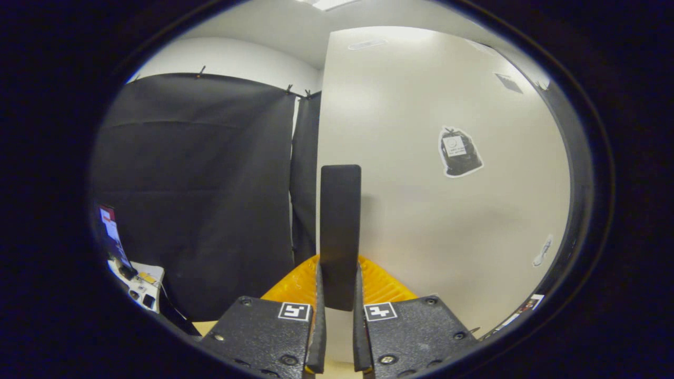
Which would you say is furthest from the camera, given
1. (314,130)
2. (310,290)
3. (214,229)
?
(314,130)

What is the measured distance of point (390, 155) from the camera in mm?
154

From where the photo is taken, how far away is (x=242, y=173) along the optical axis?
0.786m

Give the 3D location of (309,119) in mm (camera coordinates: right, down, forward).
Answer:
(-195, -563, 1030)

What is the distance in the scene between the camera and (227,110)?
734 mm

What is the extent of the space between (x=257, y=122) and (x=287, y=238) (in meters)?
0.826

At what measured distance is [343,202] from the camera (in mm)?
124

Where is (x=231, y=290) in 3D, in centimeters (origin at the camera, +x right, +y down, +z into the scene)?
(-58.2, 59.7, 63.5)

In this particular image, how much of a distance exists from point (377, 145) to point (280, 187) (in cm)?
88.7

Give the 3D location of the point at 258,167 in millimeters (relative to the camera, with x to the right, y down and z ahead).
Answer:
(-435, -162, 836)

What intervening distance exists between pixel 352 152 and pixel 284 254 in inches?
38.34

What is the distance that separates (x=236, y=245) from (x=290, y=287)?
823 mm

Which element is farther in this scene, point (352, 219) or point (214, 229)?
point (214, 229)

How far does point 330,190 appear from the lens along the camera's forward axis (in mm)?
125

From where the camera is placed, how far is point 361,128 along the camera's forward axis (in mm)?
169

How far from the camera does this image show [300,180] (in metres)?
1.009

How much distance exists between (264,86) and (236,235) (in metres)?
1.102

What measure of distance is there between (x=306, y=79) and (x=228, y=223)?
1946mm

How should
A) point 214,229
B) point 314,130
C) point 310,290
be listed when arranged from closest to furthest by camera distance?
point 310,290 → point 214,229 → point 314,130

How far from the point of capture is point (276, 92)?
0.930 metres

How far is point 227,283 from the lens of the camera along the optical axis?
64.1 centimetres

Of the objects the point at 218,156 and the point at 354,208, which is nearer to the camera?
the point at 354,208
